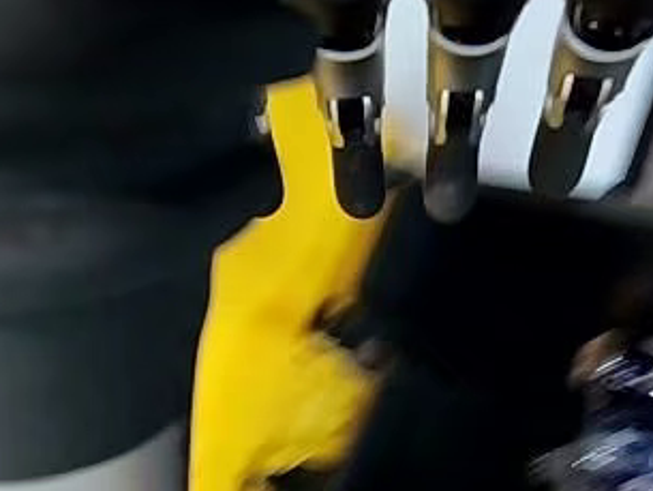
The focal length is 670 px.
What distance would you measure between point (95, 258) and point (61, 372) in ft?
0.036

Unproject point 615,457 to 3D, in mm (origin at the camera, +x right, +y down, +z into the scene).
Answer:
(224, 163, 498)

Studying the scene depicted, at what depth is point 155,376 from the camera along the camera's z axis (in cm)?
6.0

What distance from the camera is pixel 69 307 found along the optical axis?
0.169ft

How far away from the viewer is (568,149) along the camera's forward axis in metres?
0.165

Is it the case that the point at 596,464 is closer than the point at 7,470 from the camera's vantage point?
No

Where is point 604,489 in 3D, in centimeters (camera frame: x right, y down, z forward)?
(21.8, 19.0, 50.0)

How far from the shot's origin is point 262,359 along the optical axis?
0.375 m

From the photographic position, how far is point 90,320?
0.053 m

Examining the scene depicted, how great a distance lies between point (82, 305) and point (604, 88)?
132mm

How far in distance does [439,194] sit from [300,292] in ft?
0.733

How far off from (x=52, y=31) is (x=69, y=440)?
0.034 metres

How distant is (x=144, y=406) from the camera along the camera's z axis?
61 mm

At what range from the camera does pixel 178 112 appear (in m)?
0.050

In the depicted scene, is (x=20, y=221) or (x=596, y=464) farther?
(x=596, y=464)

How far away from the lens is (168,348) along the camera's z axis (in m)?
0.060

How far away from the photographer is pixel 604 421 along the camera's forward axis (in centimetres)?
51.5

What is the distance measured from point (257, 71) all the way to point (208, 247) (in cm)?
1.5

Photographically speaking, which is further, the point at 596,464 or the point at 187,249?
the point at 596,464

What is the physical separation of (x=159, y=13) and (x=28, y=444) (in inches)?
1.45

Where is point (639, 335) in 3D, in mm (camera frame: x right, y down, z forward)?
(249, 72, 526)
